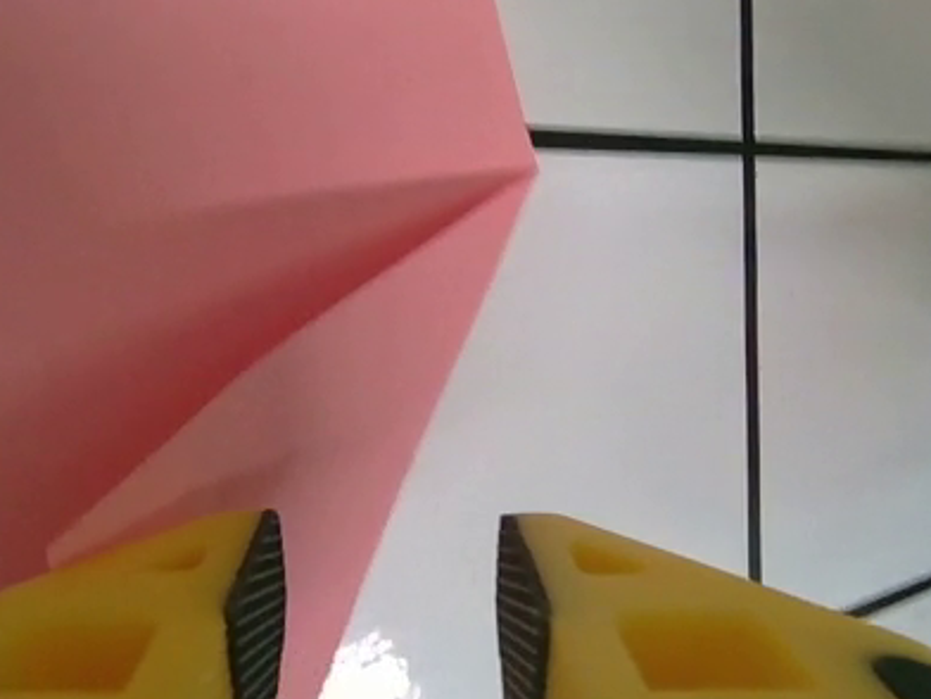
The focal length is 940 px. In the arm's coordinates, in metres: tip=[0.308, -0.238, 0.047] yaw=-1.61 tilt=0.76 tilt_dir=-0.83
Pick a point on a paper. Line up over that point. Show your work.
Paper: at (148, 65)
Where the gripper would land: (228, 478)
Offset right in the picture: about -0.012 m
Offset up in the picture: about 0.055 m
Picture right, in the arm's axes = (cos(yaw), sin(yaw)) = (cos(-1.61), sin(-1.61)) = (-0.039, -0.999)
Picture up, in the arm's axes = (-sin(yaw), cos(yaw)) = (0.999, -0.039)
Move = offset right * picture right + offset up * picture up = -0.012 * (-0.039, -0.999) + 0.055 * (0.999, -0.039) = (0.055, 0.010) m
Target = tip + move = (0.308, -0.238) + (0.055, 0.010) = (0.363, -0.228) m
Length of the move = sqrt(0.055^2 + 0.010^2) = 0.056 m
Lined up before moving (within 0.02 m)? 0.056 >= 0.02, so no
